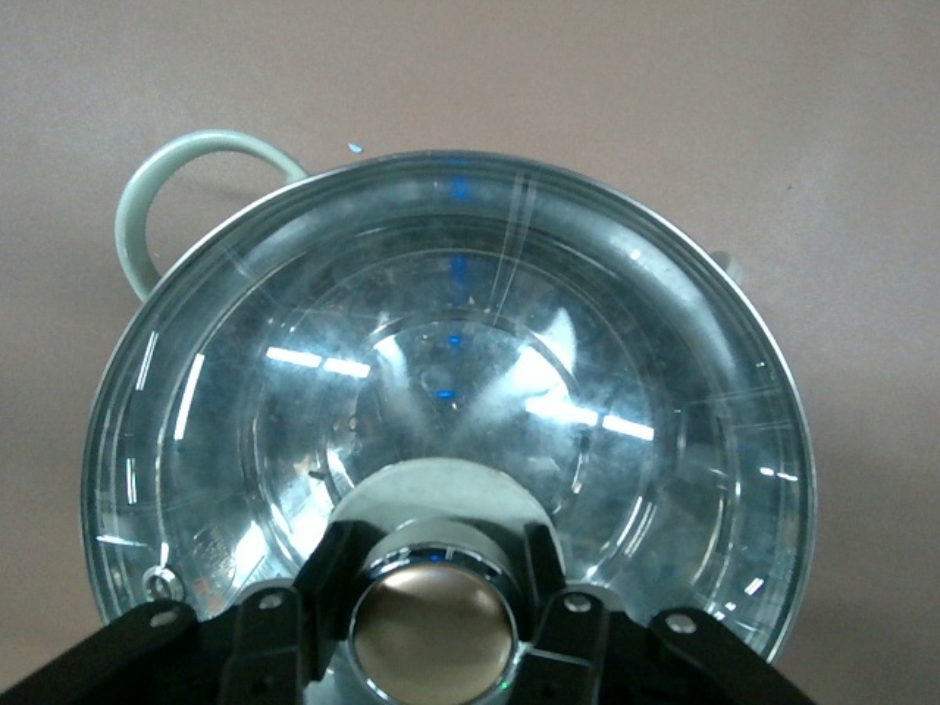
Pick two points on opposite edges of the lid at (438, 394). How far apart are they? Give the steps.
True size ≈ 22.9 cm
Edge pixels: (105, 375), (803, 415)
Size in pixels = √((803 − 105)² + (415 − 375)²) = 699 px
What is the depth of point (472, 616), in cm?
12.9
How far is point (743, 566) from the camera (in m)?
0.22
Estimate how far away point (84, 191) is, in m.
0.31
